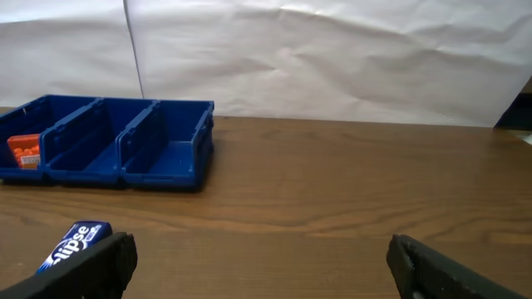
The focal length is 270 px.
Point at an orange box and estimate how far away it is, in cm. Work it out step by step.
Pixel: (22, 144)
Edge pixels: (23, 135), (24, 167)
Span in the image = sqrt((24 - 23)^2 + (167 - 135)^2) = 32 px
Actual span: about 4.5 cm
Distance = focal length * actual span / span in the image = 270 * 4.5 / 32 = 38.0 cm
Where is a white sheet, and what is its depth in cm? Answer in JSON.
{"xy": [414, 61], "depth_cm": 53.0}
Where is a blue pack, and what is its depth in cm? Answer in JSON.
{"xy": [87, 232], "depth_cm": 28.0}
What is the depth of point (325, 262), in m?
0.288
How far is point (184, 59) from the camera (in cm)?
54.3
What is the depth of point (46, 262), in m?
0.247
